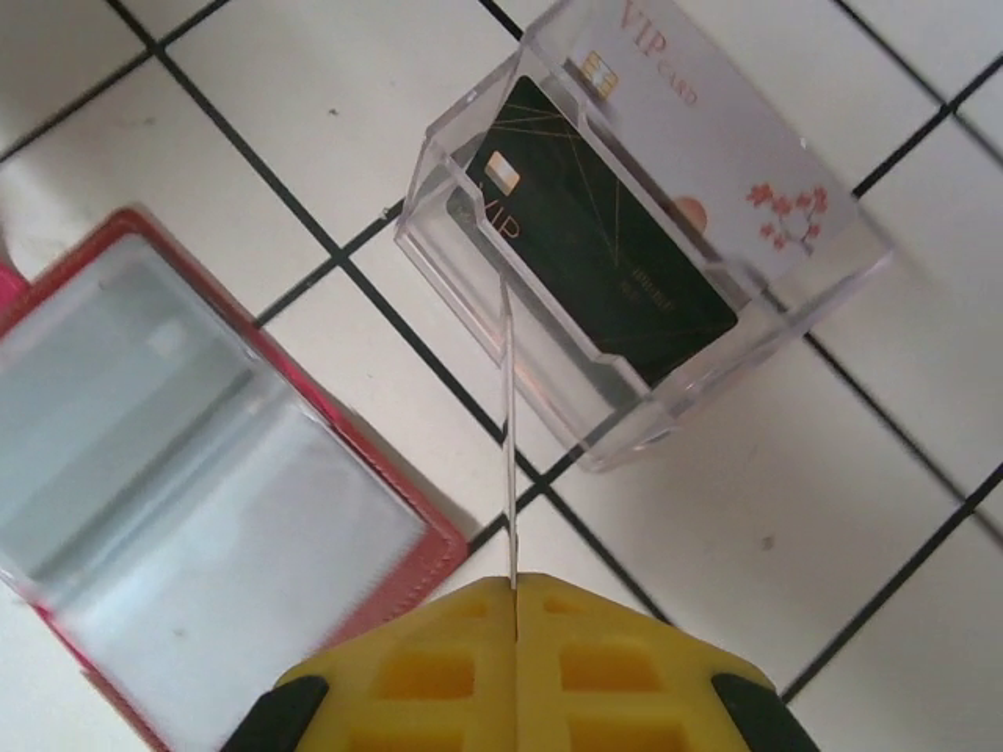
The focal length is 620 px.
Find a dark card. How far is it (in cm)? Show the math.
Position in the image: (558, 204)
Edges: (492, 127), (689, 356)
Apparent span = √((689 - 492)² + (356 - 127)²) = 302 px
Real span ≈ 8.5 cm
Depth = focal length · real span / apparent span = 620 · 8.5 / 302 = 17.5 cm
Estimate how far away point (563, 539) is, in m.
0.20
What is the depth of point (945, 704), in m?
0.19
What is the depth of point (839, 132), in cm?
21.8
